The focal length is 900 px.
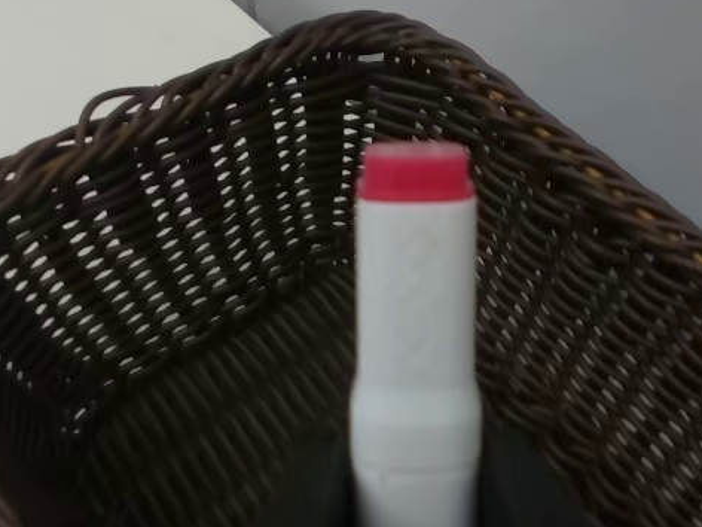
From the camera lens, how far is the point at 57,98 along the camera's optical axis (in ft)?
1.25

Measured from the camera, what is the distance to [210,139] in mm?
269

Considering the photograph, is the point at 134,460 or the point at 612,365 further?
the point at 612,365

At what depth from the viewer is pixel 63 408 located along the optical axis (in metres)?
0.28

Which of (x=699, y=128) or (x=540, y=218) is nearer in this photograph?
(x=540, y=218)

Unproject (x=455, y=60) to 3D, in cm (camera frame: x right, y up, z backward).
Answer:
(3.2, 6.2, -27.3)

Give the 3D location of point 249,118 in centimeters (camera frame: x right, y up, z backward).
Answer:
(-3.1, 4.4, -27.4)

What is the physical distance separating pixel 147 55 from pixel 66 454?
0.623 ft

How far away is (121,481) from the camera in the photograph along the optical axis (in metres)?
0.11

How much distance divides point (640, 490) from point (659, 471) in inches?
0.55

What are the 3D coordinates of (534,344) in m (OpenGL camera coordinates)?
(0.060, -0.026, -0.294)

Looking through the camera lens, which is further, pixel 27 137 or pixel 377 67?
pixel 27 137

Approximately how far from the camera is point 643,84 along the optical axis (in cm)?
32.4

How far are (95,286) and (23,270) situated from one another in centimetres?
2.5

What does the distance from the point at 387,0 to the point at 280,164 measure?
0.513 ft

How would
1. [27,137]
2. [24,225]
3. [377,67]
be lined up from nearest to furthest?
1. [24,225]
2. [377,67]
3. [27,137]

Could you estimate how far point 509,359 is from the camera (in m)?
0.30

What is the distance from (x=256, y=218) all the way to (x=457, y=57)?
0.273 ft

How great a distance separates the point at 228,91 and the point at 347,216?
0.07 metres

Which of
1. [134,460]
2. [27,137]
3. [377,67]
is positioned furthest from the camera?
[27,137]

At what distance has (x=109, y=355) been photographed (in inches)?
11.31

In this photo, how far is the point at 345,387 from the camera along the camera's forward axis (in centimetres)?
30.4

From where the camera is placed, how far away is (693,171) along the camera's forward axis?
0.33 meters
